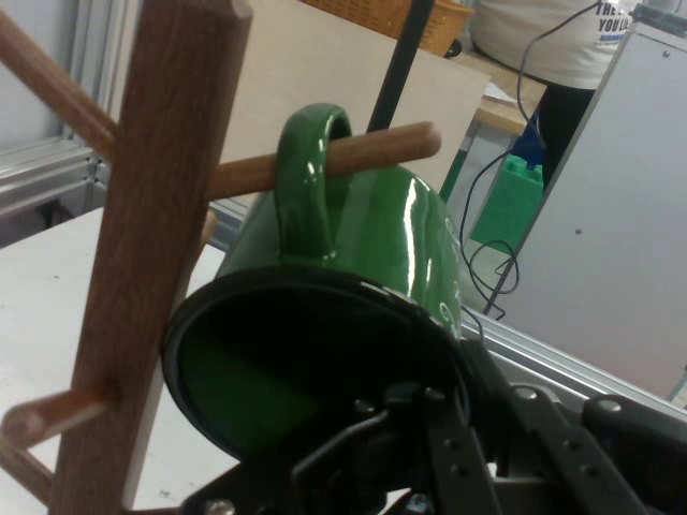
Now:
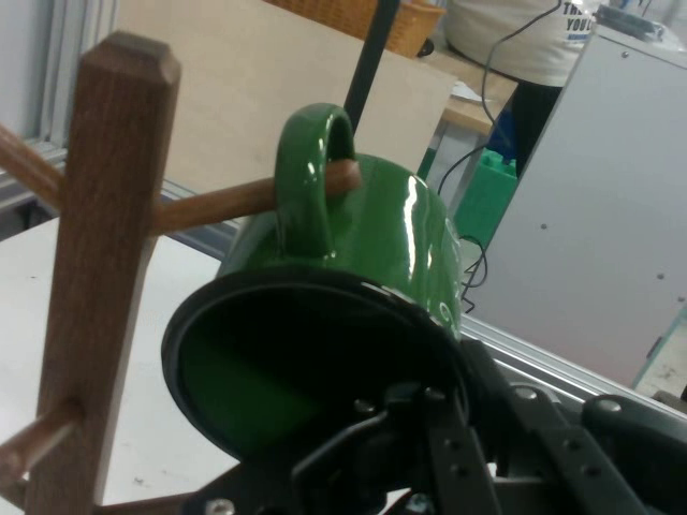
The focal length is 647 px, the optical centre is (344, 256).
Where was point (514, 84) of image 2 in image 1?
[543, 87]
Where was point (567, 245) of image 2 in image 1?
[602, 251]
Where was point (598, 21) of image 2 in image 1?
[636, 20]
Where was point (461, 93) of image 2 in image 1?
[492, 94]
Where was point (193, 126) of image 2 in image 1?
hidden
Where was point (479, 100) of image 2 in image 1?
[511, 100]
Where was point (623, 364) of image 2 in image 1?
[659, 375]
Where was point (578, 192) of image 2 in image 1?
[614, 196]
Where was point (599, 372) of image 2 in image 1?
[634, 384]
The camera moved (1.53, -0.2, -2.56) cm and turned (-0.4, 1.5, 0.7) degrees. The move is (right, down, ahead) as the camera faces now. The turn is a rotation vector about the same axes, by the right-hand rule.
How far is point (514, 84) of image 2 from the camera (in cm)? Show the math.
In image 1: (543, 87)
Lens distortion: small
Corrected for the turn = (543, 87) rotated by (0.4, -1.5, -0.7) degrees = (523, 81)
Shift in x = 523 - 514 = 9 px, too small to triangulate
Depth ≈ 153.3 cm
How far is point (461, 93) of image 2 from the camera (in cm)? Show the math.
In image 1: (492, 94)
Lens distortion: small
Corrected for the turn = (492, 94) rotated by (0.4, -1.5, -0.7) degrees = (473, 88)
Shift in x = 473 - 461 = 12 px
Pixels from centre = 473 - 344 = 129 px
Depth = (focal length · move right - pixels from centre · move ahead) / shift = (647 · 1.53 - 129 · (-2.56)) / 12 = (989.91 - (-330.24)) / 12 = 1320.15 / 12 = 110.0 cm
